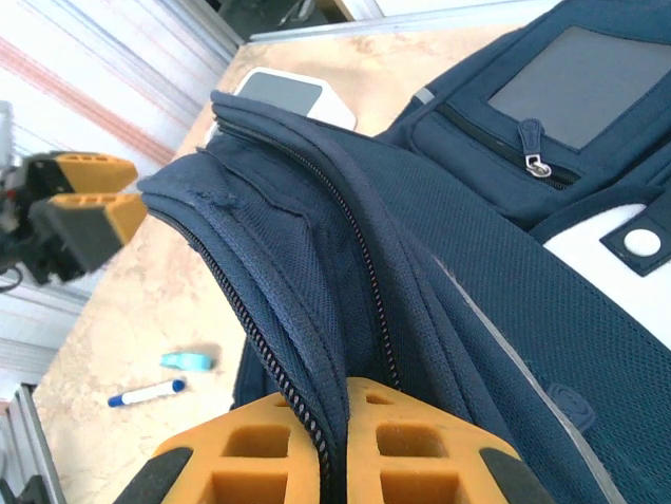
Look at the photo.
Query: I'd like the distance from the camera to point (286, 248). Give it in m. Leave out the unit.
Result: 0.09
Query: I'd like the distance from the camera to point (370, 409). Give it in m. Leave out the unit.
Result: 0.08
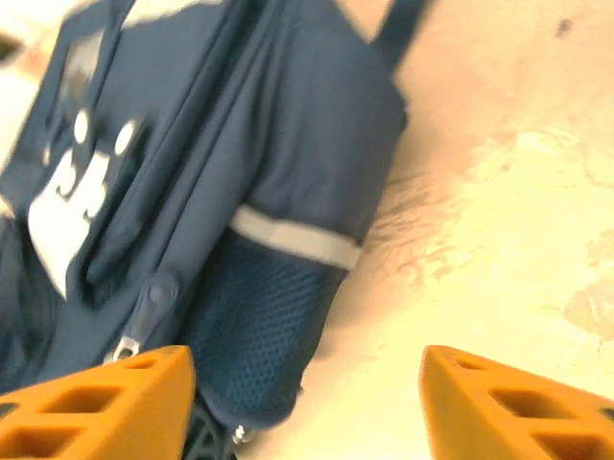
Query: I'd like the distance from the camera to point (278, 378). Give it in m. Leave out the unit.
Result: 0.16
Query: I'd like the distance from the camera to point (489, 223). Give it in m. Leave out the unit.
Result: 0.19
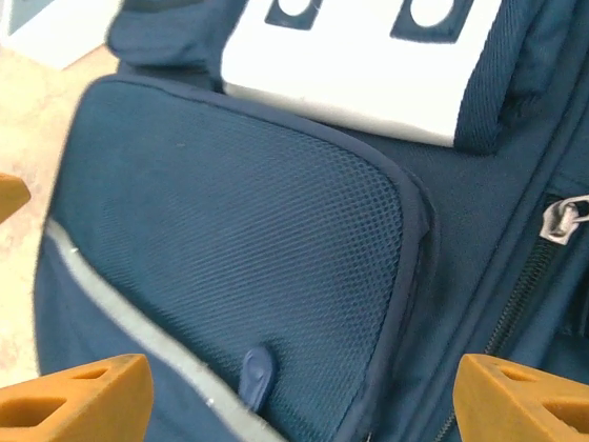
Query: I'd like the distance from the camera to point (28, 97). Give it in m. Leave out the unit.
Result: 0.55
Query: I'd like the distance from the camera to point (498, 234). Give it in m. Leave out the unit.
Result: 0.13
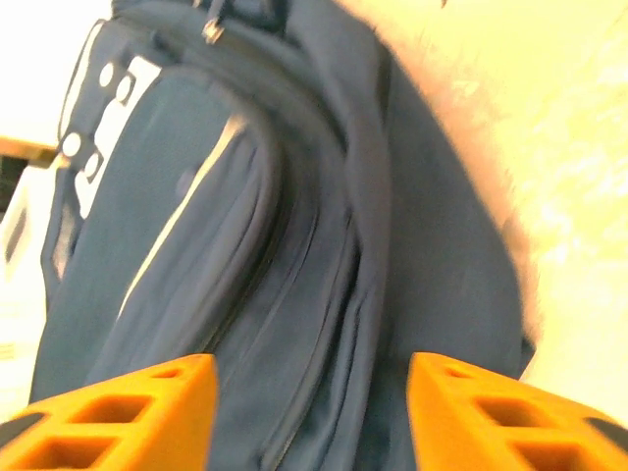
Query: I'd like the distance from the camera to point (508, 340). Give it in m. Leave out the unit.
Result: 0.16
Query: I'd like the distance from the camera to point (484, 97). Give it in m. Leave out the unit.
Result: 0.19
